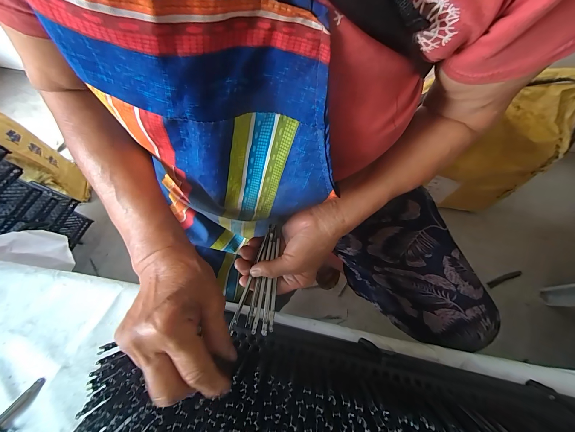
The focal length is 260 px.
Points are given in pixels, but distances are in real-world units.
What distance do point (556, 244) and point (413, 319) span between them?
3.403 ft

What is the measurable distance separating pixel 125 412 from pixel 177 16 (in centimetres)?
31.0

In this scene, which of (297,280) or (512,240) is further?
(512,240)

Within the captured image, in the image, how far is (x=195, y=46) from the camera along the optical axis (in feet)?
0.449

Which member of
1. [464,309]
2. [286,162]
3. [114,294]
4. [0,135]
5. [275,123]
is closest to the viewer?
[275,123]

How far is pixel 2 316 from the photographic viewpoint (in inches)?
16.19

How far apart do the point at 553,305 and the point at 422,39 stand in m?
1.139

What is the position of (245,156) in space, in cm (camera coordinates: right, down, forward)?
(-3.7, -5.2, 23.2)

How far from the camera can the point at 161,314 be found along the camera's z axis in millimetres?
188

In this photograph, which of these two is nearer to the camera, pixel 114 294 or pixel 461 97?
pixel 461 97

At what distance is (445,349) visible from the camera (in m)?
0.384

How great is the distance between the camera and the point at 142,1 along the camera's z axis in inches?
4.54

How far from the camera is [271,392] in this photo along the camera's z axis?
237mm

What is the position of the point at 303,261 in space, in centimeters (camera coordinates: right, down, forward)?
(1.8, 5.0, 28.7)

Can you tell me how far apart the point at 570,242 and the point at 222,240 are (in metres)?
1.335

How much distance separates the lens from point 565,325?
83.6 cm

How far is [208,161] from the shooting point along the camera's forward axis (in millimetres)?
215

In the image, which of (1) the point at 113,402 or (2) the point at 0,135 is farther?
(2) the point at 0,135

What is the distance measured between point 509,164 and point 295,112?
2.839ft

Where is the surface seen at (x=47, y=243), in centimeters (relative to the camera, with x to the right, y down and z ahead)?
(-57.6, 6.7, 62.6)

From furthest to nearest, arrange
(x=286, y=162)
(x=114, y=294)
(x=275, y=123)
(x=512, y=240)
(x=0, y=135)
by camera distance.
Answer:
(x=512, y=240) > (x=0, y=135) > (x=114, y=294) > (x=286, y=162) > (x=275, y=123)

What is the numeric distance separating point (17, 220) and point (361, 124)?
0.994 meters

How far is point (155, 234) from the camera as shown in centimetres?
23.9
